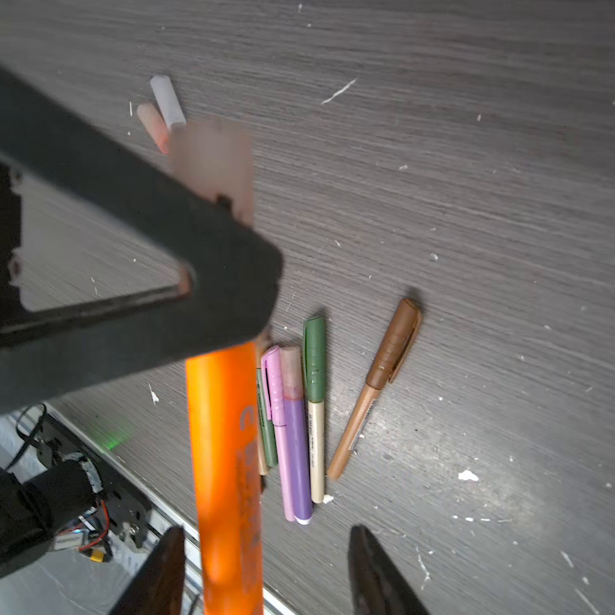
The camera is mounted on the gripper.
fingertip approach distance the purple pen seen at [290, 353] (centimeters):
18
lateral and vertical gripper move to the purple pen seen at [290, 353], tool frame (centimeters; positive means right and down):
1, 5
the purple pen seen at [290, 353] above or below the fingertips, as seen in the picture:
above
